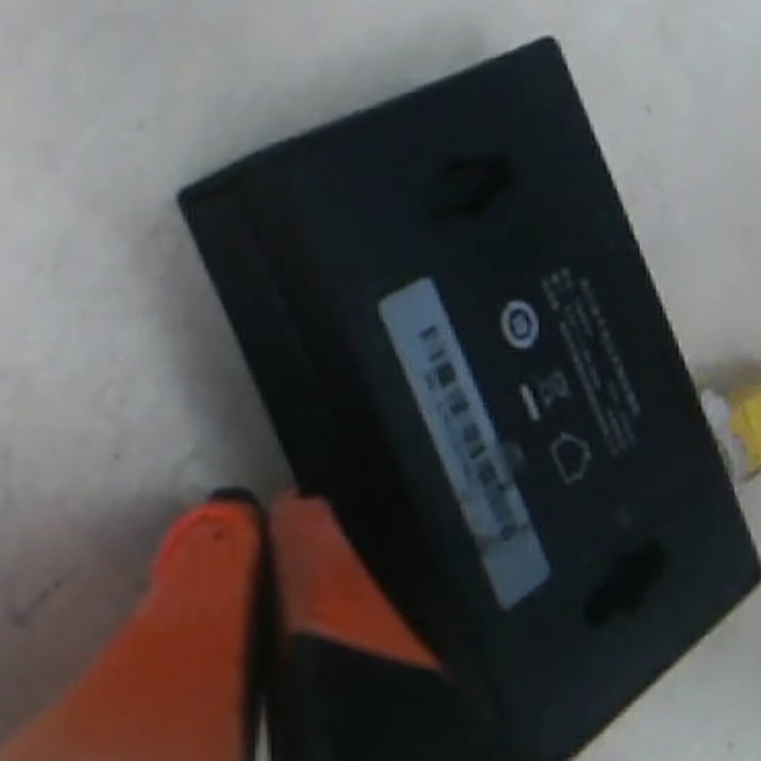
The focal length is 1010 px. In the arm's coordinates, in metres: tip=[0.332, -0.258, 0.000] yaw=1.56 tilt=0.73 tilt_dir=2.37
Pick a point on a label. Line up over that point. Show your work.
Label: at (461, 443)
Going straight down, the gripper lands at: (242, 557)
Error right in the picture ≈ 0.013 m
Error up in the picture ≈ 0.014 m
Picture right, in the arm's axes = (cos(yaw), sin(yaw)) = (cos(1.56), sin(1.56)) = (0.011, 1.000)
Picture up, in the arm's axes = (-sin(yaw), cos(yaw)) = (-1.000, 0.011)
Move = error right · picture right + error up · picture up = 0.013 · (0.011, 1.000) + 0.014 · (-1.000, 0.011) = (-0.014, 0.013) m
Target = tip + move = (0.332, -0.258) + (-0.014, 0.013) = (0.318, -0.245) m
Length of the move = √((-0.014)² + 0.013²) = 0.019 m
Lined up before the move (within 0.02 m)? 0.019 < 0.02, so yes
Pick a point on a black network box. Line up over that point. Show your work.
Black network box: at (570, 216)
Going straight down, the gripper lands at: (242, 557)
Error right in the picture ≈ 0.032 m
Error up in the picture ≈ 0.042 m
Picture right, in the arm's axes = (cos(yaw), sin(yaw)) = (cos(1.56), sin(1.56)) = (0.011, 1.000)
Picture up, in the arm's axes = (-sin(yaw), cos(yaw)) = (-1.000, 0.011)
Move = error right · picture right + error up · picture up = 0.032 · (0.011, 1.000) + 0.042 · (-1.000, 0.011) = (-0.042, 0.032) m
Target = tip + move = (0.332, -0.258) + (-0.042, 0.032) = (0.290, -0.226) m
Length of the move = √((-0.042)² + 0.032²) = 0.053 m
Lined up before the move (within 0.02 m)? 0.053 ≥ 0.02, so no
